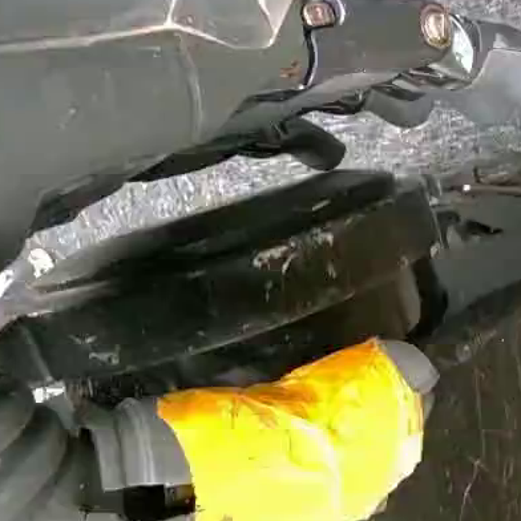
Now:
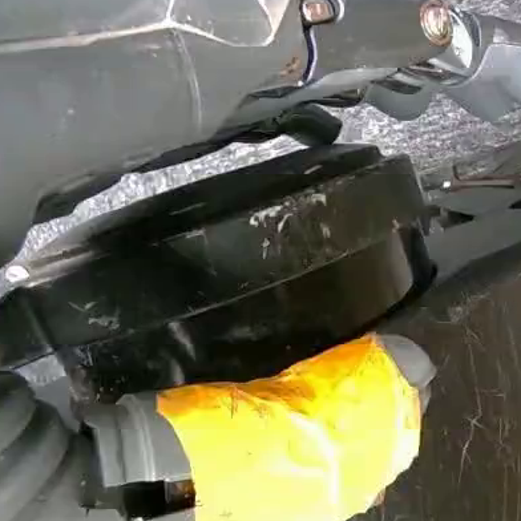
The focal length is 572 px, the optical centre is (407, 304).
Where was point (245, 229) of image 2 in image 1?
[248, 269]
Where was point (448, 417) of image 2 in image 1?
[450, 457]
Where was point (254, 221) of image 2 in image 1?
[258, 261]
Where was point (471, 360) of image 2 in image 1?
[477, 400]
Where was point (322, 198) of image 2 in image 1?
[329, 238]
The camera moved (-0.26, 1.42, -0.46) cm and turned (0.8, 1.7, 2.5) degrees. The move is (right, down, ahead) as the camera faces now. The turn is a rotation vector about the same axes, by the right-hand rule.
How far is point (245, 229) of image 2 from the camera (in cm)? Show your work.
Match in image 1: (248, 269)
Lens distortion: small
Corrected for the turn = (248, 269) rotated by (-0.8, -1.7, -2.5) degrees = (228, 284)
Parallax in y = 284 - 229 = 55 px
Pixels from centre = 284 - 304 = -20 px
Depth = (focal length * move down - pixels from centre * move ahead) / parallax = (572 * 1.42 - (-20) * (-0.46)) / 55 = (812.24 - 9.2) / 55 = 803.04 / 55 = 14.6 cm
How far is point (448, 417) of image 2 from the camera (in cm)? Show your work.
Match in image 1: (450, 457)
Lens distortion: small
Corrected for the turn = (450, 457) rotated by (-0.8, -1.7, -2.5) degrees = (440, 464)
Parallax in y = 464 - 417 = 47 px
Pixels from centre = 464 - 304 = 160 px
Depth = (focal length * move down - pixels from centre * move ahead) / parallax = (572 * 1.42 - 160 * (-0.46)) / 47 = (812.24 - (-73.6)) / 47 = 885.84 / 47 = 18.8 cm
